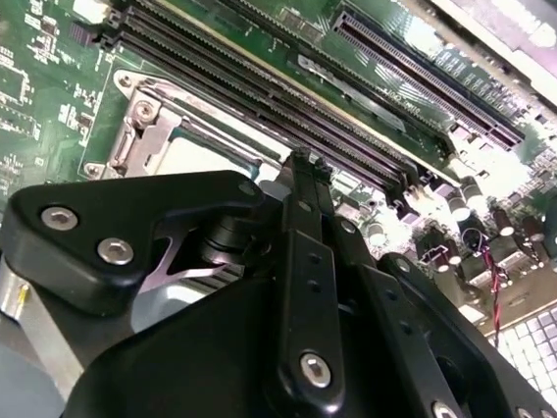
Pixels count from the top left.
How much distance lies between the spot at pixel (438, 103) and the spot at pixel (196, 339), point to point? Answer in cm.
About 13 centimetres apart.
How much distance lies between the spot at pixel (512, 285) and the spot at pixel (494, 148), point to point? Answer in cm.
About 8 centimetres apart.
How much distance lies between the spot at pixel (172, 0) and the spot at pixel (457, 212), point to point? Answer in cm.
About 15 centimetres apart.
